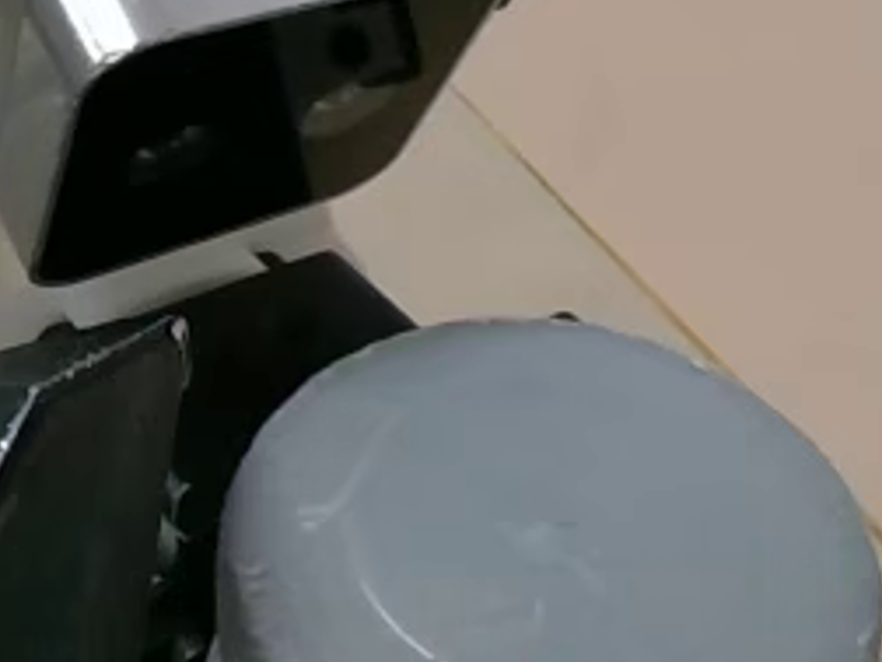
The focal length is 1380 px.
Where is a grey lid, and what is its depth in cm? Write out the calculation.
Position in the image: (540, 506)
Opposite edges: (222, 612), (880, 612)
Size in the image = 880 - 222 = 658 px
True size: about 4.5 cm
Distance from the camera = focal length * true size / size in the image = 1380 * 4.5 / 658 = 9.4 cm
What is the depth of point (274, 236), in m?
0.16
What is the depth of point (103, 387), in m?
0.08
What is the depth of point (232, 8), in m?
0.11
